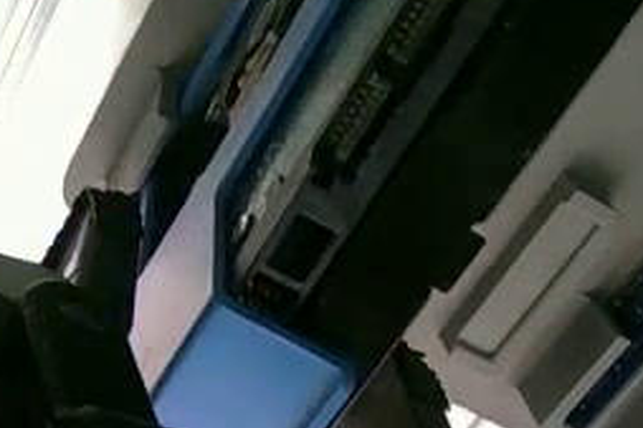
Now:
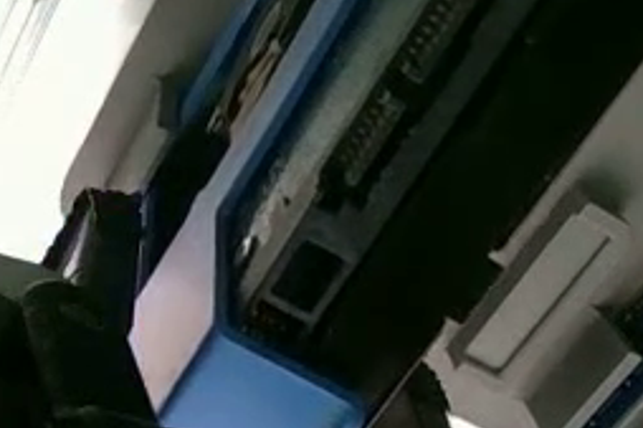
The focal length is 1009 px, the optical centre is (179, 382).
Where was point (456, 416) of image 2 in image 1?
[452, 406]
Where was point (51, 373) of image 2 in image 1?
on the gripper
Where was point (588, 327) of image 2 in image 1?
[578, 313]
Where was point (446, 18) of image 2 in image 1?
[430, 3]
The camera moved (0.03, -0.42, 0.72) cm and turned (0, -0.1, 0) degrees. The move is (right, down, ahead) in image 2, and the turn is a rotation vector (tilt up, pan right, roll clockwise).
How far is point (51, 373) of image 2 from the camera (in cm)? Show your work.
Match in image 1: it moves with the camera, so can't triangulate
Estimated depth ≈ 10.2 cm
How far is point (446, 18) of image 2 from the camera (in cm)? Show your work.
Match in image 1: (430, 3)
Lens distortion: small
Without the rotation = (430, 3) rotated by (0, 0.1, 0) degrees = (432, 3)
Shift in y = 3 - 18 = -15 px
Pixels from centre = 3 - 382 = -379 px
Depth = (focal length · move down - pixels from centre · move ahead) / shift = (1009 · (-0.42) - (-379) · 0.72) / (-15) = (-423.78 - (-272.88)) / (-15) = -150.9 / (-15) = 10.1 cm
